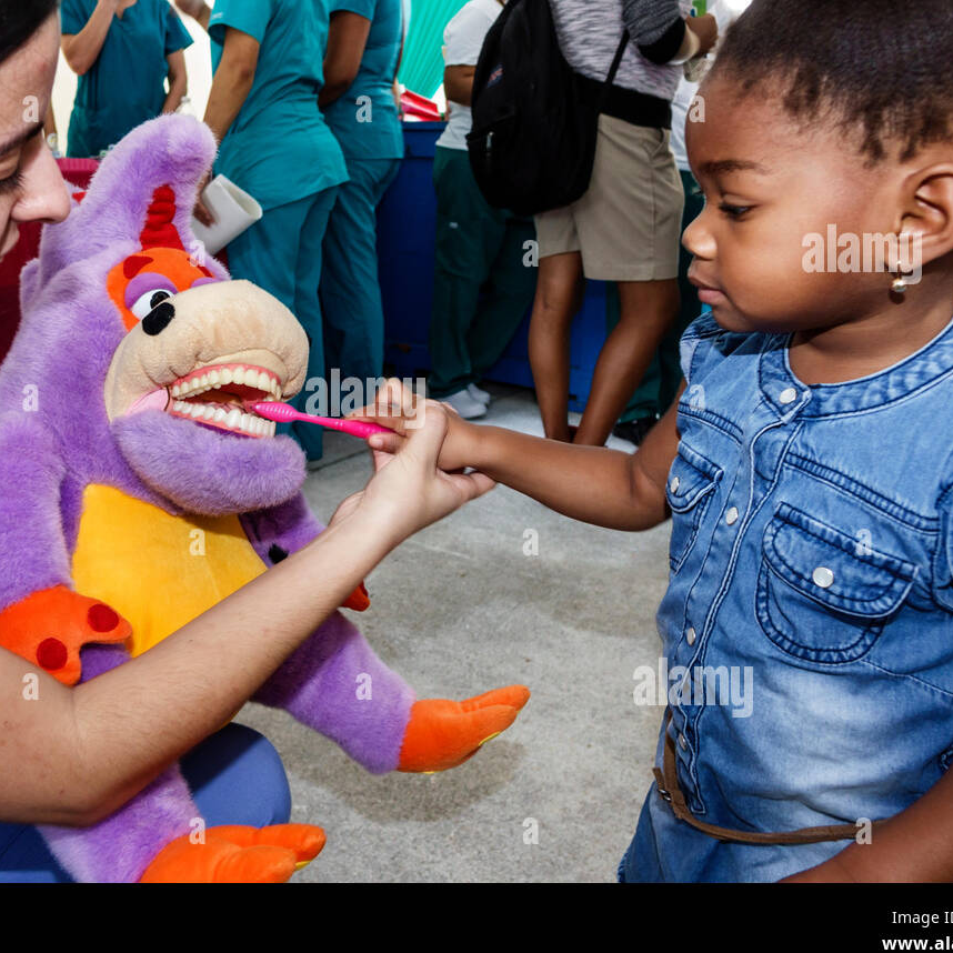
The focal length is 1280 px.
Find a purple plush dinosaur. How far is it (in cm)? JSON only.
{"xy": [159, 497], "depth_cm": 97.1}
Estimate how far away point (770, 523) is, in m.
0.830
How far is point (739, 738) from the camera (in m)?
0.844
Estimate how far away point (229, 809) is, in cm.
97.3
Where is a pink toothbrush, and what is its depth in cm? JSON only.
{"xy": [313, 419], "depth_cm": 88.2}
